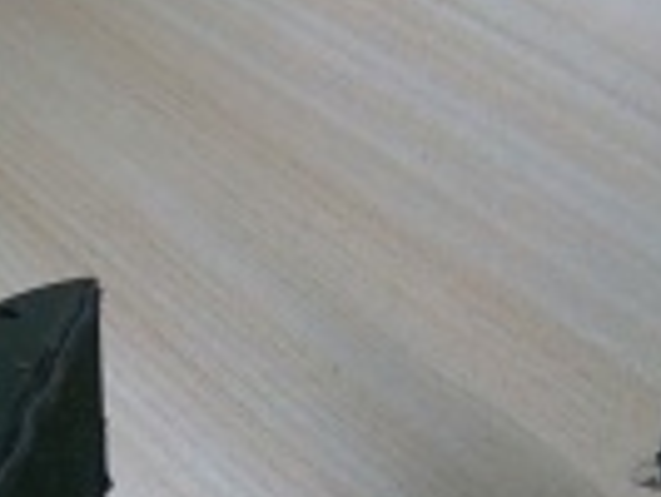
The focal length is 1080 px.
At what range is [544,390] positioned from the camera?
159 mm

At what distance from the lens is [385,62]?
0.188 m

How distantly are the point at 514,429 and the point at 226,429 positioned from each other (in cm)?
4.6

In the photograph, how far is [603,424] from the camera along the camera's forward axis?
155 mm

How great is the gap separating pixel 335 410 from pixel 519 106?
0.057 metres

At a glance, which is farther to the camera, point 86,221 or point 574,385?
point 86,221

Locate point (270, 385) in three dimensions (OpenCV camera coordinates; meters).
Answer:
(-0.010, 0.022, 0.173)

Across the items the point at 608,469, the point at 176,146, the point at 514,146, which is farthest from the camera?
the point at 176,146

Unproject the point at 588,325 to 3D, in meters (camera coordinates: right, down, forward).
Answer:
(0.038, 0.011, 0.160)

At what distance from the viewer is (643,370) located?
0.156m

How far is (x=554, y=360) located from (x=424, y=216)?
0.032 m

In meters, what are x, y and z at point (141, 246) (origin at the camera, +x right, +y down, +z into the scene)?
(-0.033, 0.000, 0.190)

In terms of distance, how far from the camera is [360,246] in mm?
177

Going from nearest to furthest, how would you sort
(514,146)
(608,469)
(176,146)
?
(608,469) → (514,146) → (176,146)

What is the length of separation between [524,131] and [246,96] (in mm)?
51

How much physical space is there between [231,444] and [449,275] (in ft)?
0.144

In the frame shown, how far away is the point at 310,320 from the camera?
0.573ft

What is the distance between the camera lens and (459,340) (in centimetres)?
16.6

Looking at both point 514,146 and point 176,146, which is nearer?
point 514,146

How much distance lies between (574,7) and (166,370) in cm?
9.0

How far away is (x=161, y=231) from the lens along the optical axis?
19.0 centimetres

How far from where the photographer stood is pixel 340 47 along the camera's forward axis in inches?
7.55
